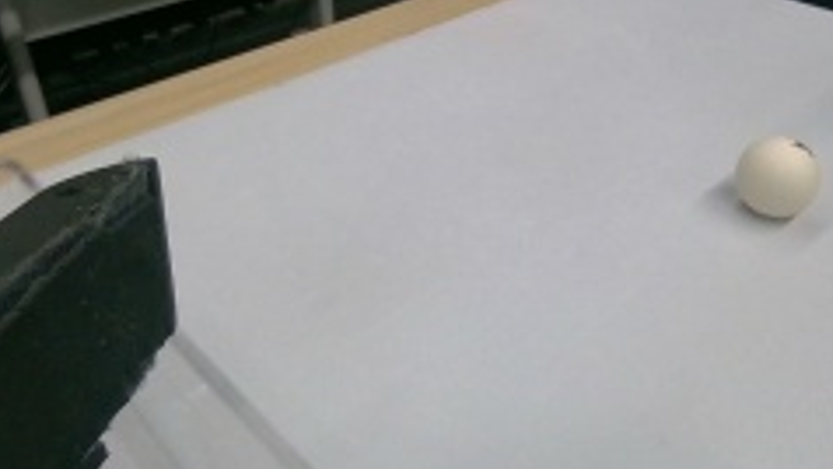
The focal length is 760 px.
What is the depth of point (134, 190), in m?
0.079
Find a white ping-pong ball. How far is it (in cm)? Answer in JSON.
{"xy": [778, 180], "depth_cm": 36.3}
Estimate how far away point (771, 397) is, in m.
0.291
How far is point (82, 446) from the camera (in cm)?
6.9
